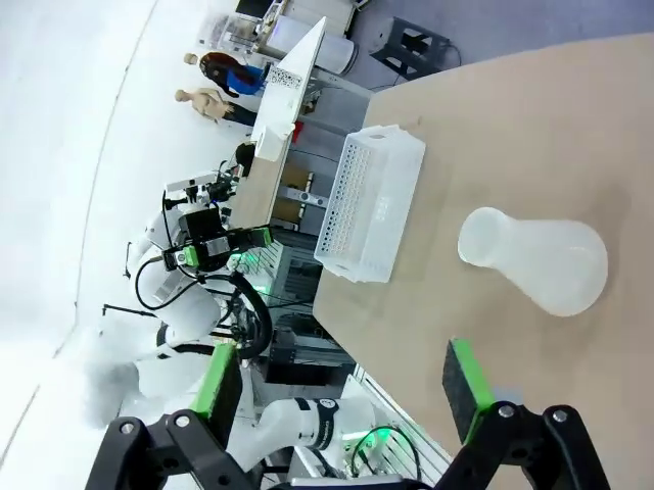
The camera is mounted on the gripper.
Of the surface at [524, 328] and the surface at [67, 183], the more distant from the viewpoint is the surface at [67, 183].
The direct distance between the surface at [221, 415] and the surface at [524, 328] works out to 39 cm.
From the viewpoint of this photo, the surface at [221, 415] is 12 cm away.
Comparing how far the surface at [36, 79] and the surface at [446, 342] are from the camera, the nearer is the surface at [446, 342].
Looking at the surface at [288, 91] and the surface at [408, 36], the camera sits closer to the surface at [288, 91].
